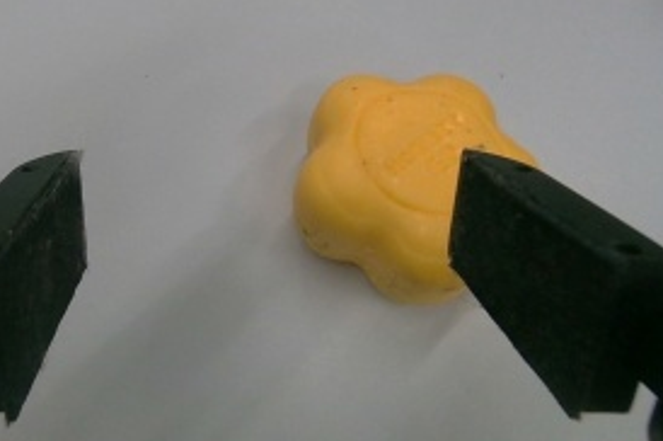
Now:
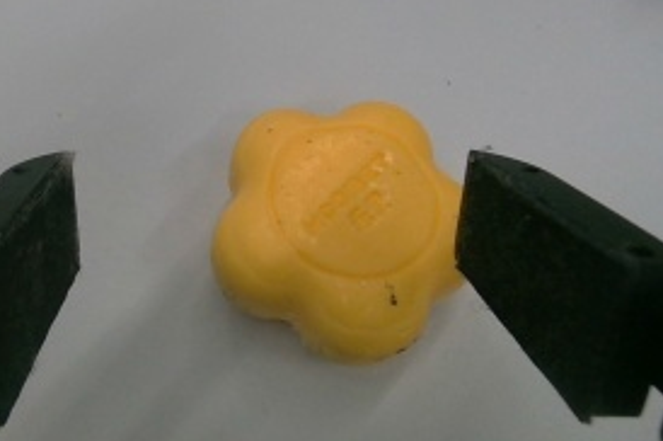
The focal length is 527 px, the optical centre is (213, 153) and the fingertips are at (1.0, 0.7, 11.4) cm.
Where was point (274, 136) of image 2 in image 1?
[358, 94]
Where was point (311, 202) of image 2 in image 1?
[392, 149]
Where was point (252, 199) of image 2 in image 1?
[339, 144]
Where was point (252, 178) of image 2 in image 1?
[338, 127]
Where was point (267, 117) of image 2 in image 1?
[350, 79]
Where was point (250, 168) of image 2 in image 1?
[336, 119]
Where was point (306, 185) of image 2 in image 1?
[387, 135]
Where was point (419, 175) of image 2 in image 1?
[487, 135]
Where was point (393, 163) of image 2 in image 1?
[464, 123]
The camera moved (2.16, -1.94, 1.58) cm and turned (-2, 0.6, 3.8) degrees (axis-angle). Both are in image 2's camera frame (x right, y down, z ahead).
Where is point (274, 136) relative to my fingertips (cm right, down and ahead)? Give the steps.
In image 1: (358, 94)
Lens distortion: small
With the camera's turn undone = (358, 94) rotated by (2, -0.6, -3.8) degrees = (348, 66)
Disparity in x = 348 - 274 = 74 px
Pixels from centre = 348 - 213 = 135 px
Depth = (focal length * move right - pixels from centre * move ahead) / disparity = (527 * 2.16 - 135 * 1.58) / 74 = (1138.32 - 213.3) / 74 = 925.02 / 74 = 12.5 cm
Right of the camera = (x - centre x) * depth / focal length = (274 - 213) * 12.5 / 527 = 1.4 cm
Down from the camera = (y - centre y) * depth / focal length = (136 - 153) * 12.5 / 527 = -0.4 cm
From the fingertips = (right, down, depth) - fingertips = (1.4, -0.4, 12.5) - (1.0, 0.7, 11.4) = (0.4, -1.1, 1.1) cm
Would closing now pinch that exact spot? maybe
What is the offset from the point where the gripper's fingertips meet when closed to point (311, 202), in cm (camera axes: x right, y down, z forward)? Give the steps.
In image 1: (392, 149)
Lens distortion: small
With the camera's turn undone = (392, 149) rotated by (2, -0.6, -3.8) degrees = (385, 119)
Disparity in y = 119 - 202 = -83 px
Pixels from centre = 119 - 153 = -34 px
Depth = (focal length * move down - pixels from centre * move ahead) / disparity = (527 * (-1.94) - (-34) * 1.58) / (-83) = (-1022.38 - (-53.72)) / (-83) = -968.66 / (-83) = 11.7 cm
Right of the camera = (x - centre x) * depth / focal length = (311 - 213) * 11.7 / 527 = 2.2 cm
Down from the camera = (y - centre y) * depth / focal length = (202 - 153) * 11.7 / 527 = 1.1 cm
From the fingertips = (right, down, depth) - fingertips = (2.2, 1.1, 11.7) - (1.0, 0.7, 11.4) = (1.2, 0.4, 0.3) cm
Would closing now pinch that exact spot? yes
